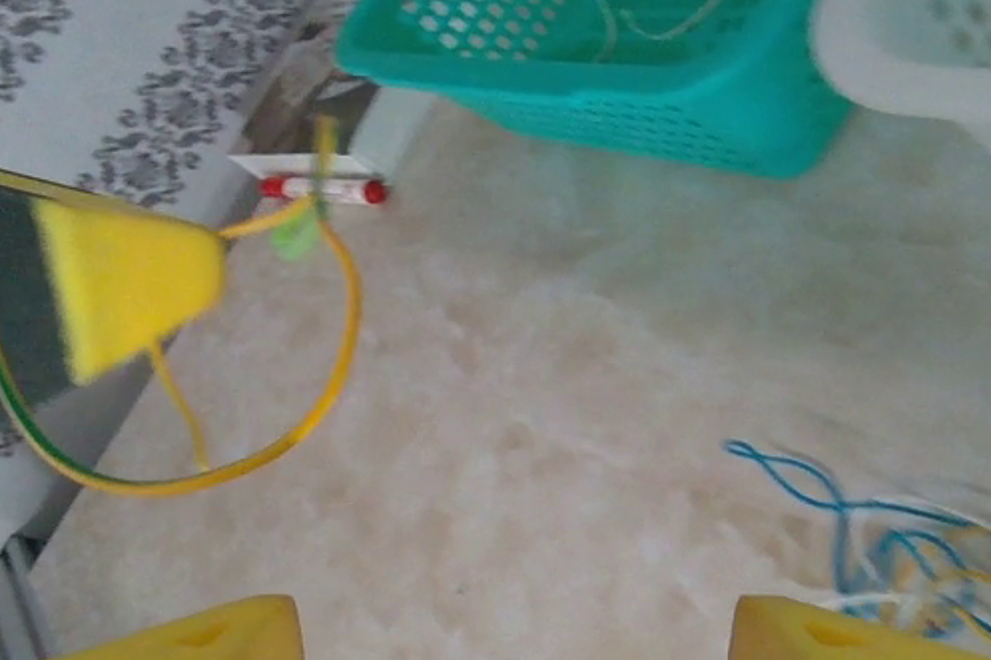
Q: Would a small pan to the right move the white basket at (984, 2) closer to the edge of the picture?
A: no
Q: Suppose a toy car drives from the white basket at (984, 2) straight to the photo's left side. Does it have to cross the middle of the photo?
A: yes
